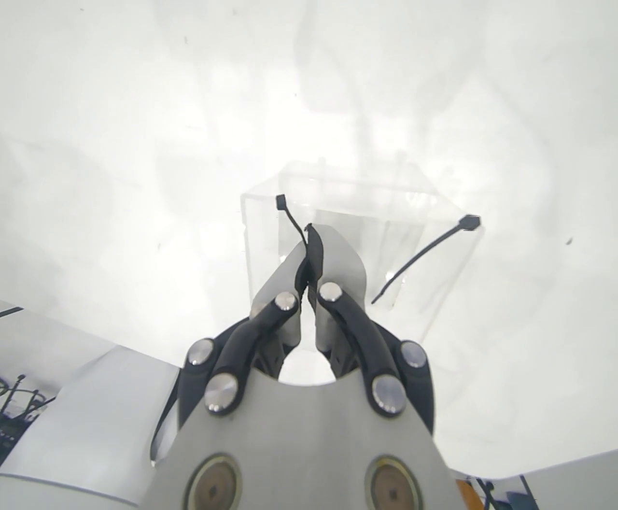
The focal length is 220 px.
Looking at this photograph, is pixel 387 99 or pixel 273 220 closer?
pixel 387 99

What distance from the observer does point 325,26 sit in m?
0.085

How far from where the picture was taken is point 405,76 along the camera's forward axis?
0.090 metres

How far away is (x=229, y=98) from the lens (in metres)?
0.104

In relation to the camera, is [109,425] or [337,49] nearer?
[337,49]

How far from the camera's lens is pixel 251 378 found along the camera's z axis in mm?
62

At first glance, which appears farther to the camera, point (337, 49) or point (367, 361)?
point (337, 49)

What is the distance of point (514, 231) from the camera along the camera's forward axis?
117mm

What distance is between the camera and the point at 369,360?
2.54 inches

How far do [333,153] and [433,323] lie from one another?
140 mm

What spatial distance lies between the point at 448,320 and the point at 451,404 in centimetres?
11.6

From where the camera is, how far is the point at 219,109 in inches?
4.23

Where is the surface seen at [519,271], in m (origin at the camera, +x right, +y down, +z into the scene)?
(0.116, 0.019, 0.128)

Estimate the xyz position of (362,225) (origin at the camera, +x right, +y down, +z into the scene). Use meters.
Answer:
(0.022, -0.008, 0.128)

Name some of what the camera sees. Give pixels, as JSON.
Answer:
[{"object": "clear square-sided plastic box", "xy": [347, 193]}, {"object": "thin black plastic zip tie", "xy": [290, 215]}]

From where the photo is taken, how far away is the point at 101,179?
5.57 inches

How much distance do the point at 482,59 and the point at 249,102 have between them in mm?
100

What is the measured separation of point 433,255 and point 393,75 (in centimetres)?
9.7
